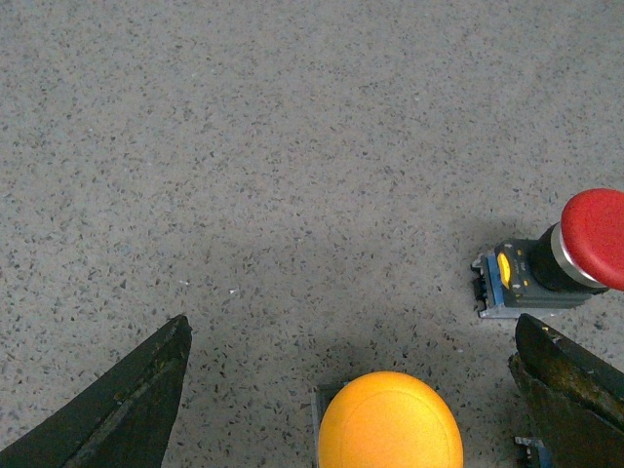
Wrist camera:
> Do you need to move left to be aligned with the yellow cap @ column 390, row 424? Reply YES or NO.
NO
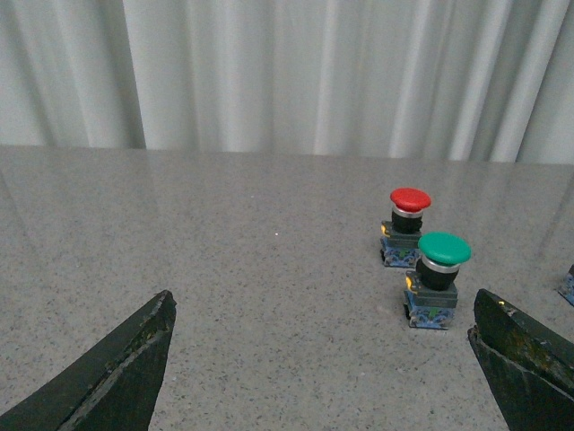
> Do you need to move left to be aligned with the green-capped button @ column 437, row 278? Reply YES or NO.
NO
